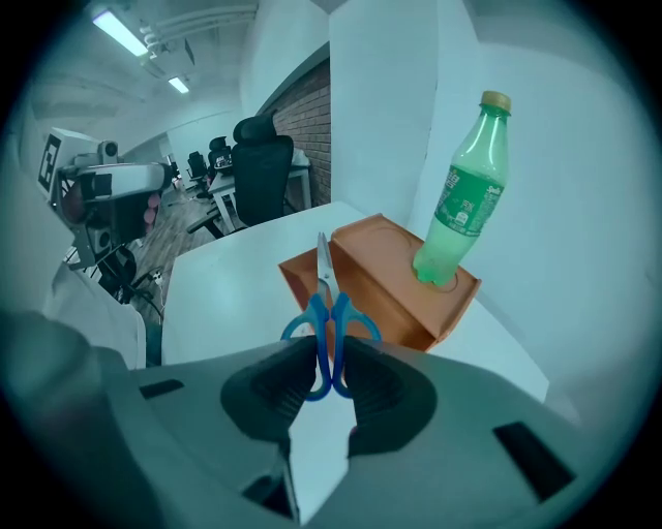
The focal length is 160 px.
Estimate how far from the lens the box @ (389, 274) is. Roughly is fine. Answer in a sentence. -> The camera is 23 cm from the box @ (389, 274).
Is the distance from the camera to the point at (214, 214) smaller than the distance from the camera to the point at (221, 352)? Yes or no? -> No
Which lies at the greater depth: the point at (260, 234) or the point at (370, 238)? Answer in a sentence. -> The point at (260, 234) is deeper.
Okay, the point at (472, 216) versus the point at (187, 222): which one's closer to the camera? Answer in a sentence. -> The point at (472, 216) sits closer.
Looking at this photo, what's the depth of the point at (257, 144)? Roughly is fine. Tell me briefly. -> Looks like 68 cm.
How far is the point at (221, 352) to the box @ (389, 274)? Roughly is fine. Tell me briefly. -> About 30 cm apart.
